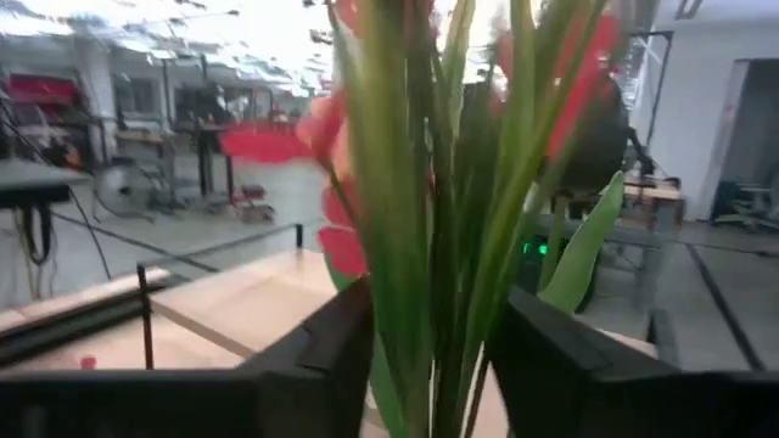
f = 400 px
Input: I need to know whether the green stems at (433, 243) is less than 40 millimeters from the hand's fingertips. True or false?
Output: true
